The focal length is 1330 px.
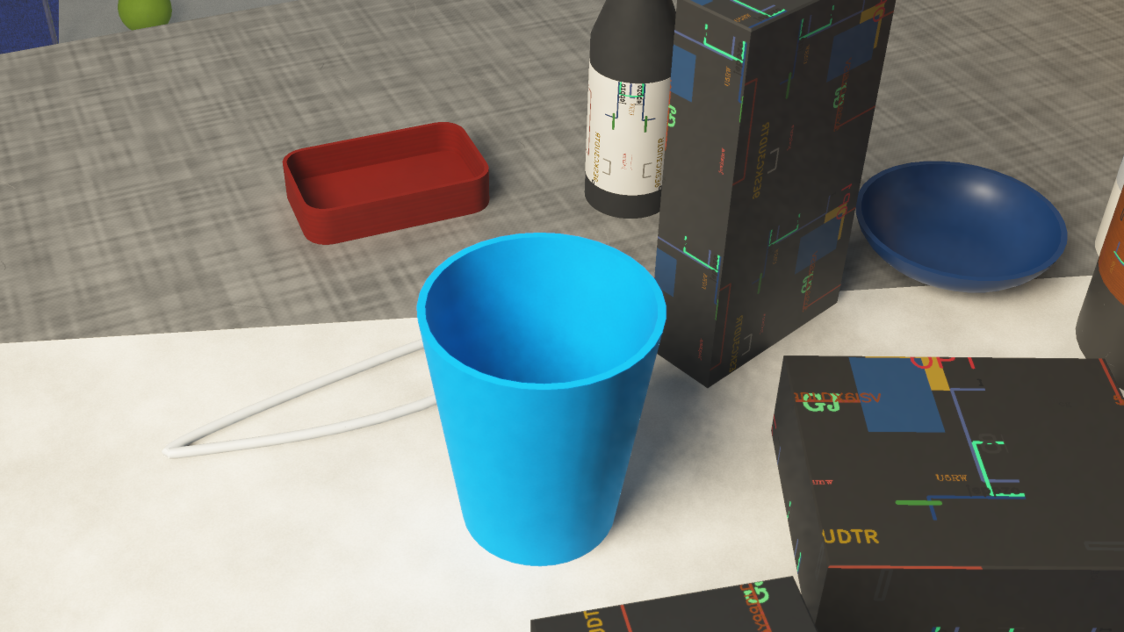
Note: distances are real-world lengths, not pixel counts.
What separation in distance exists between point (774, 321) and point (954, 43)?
345 mm

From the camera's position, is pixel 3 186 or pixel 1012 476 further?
pixel 3 186

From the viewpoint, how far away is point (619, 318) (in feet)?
1.677

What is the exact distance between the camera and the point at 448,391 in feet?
1.528

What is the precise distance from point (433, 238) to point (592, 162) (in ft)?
0.300

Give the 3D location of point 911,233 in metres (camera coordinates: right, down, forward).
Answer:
(0.181, -0.042, 0.690)

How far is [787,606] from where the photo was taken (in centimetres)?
41.1

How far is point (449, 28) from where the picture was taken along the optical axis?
2.835 ft

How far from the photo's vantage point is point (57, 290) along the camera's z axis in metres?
0.646

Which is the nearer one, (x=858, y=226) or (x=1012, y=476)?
(x=1012, y=476)

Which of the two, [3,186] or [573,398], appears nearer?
[573,398]

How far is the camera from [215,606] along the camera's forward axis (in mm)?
501

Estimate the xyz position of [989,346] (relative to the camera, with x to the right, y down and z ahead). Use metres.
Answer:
(0.201, 0.014, 0.628)

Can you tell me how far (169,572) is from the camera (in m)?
0.513

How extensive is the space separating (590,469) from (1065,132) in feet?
1.451

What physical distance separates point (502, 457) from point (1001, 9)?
1.947ft

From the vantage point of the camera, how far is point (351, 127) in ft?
2.519
